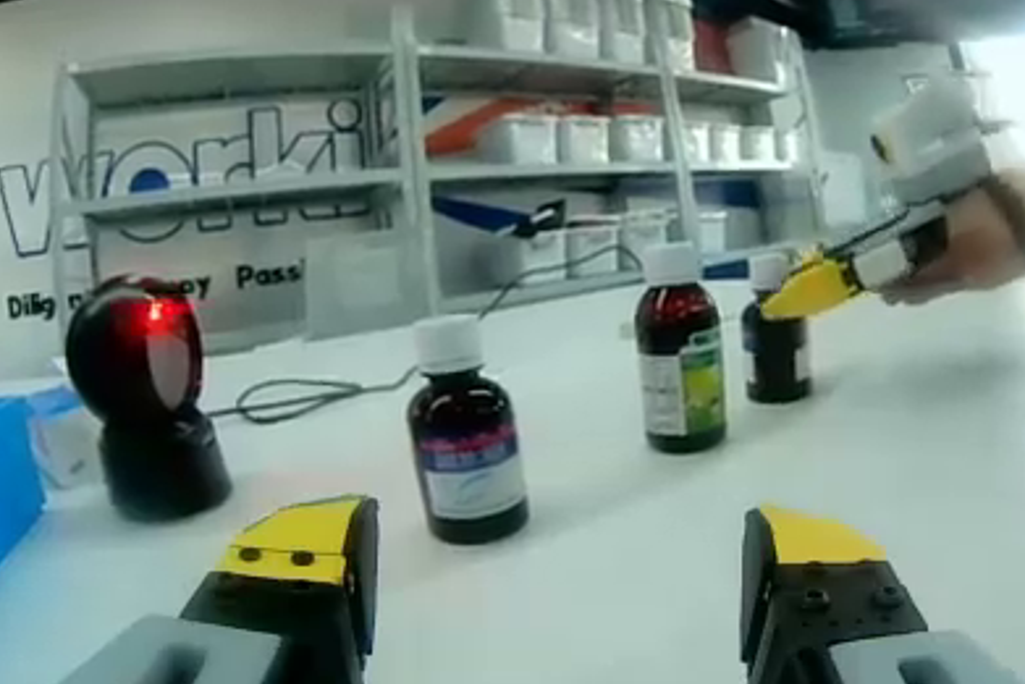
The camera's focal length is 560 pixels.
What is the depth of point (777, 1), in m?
3.958
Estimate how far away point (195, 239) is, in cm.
216.5
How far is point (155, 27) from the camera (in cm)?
203.0
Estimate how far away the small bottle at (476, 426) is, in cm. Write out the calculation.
Physical size ~ 4.2 cm
Edges: (413, 437), (511, 421)
Size in the image = sqrt((511 - 413)**2 + (437 - 421)**2) = 99 px
Depth = focal length * physical size / size in the image = 560 * 4.2 / 99 = 23.8 cm
